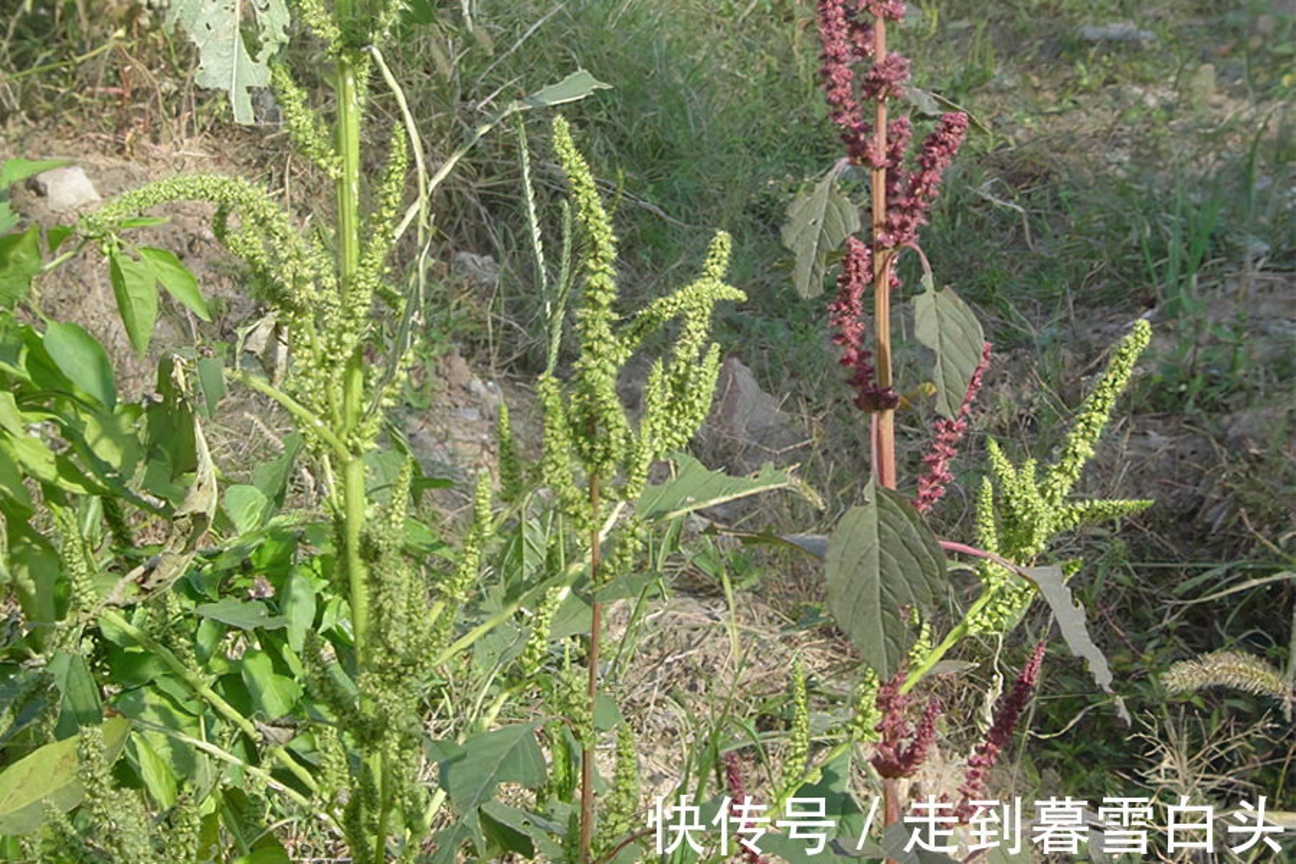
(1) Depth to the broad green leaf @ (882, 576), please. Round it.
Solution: The camera is 1.0 metres from the broad green leaf @ (882, 576).
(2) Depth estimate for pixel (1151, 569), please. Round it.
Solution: Depth: 2.0 metres.
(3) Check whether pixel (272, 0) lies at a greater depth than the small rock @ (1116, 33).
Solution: No
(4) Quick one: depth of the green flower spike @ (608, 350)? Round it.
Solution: 0.9 metres from the camera.
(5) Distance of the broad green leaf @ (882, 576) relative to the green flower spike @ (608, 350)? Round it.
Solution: 0.2 metres or so.
